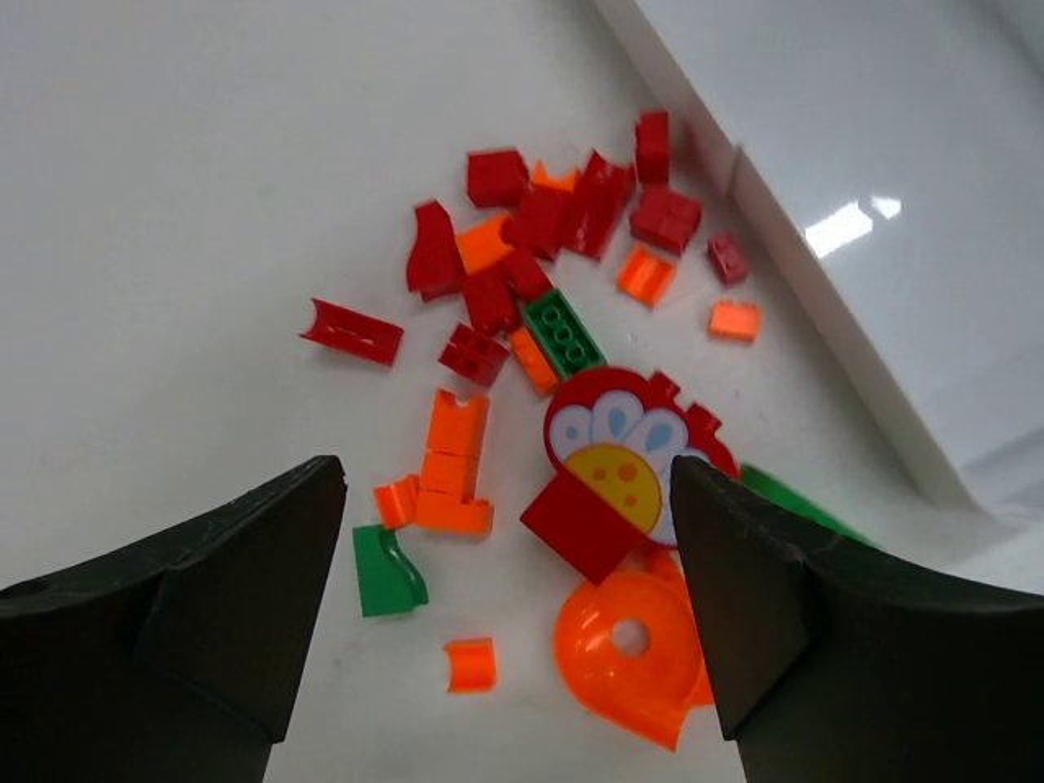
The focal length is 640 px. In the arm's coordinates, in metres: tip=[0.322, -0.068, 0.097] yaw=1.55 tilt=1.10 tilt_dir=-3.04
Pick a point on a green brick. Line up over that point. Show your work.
Green brick: pixel (571, 351)
Where the gripper would land: (542, 483)
Error right in the image ~ 0.006 m
Error up in the image ~ 0.047 m
Image right, in the arm's axes = (cos(yaw), sin(yaw)) = (cos(1.55), sin(1.55)) = (0.021, 1.000)
Image up, in the arm's axes = (-sin(yaw), cos(yaw)) = (-1.000, 0.021)
Move = error right * image right + error up * image up = 0.006 * (0.021, 1.000) + 0.047 * (-1.000, 0.021) = (-0.047, 0.007) m
Target = tip + move = (0.322, -0.068) + (-0.047, 0.007) = (0.275, -0.061) m
Length of the move = sqrt((-0.047)**2 + 0.007**2) = 0.048 m
Already lined up (within 0.02 m)? 0.048 >= 0.02, so no
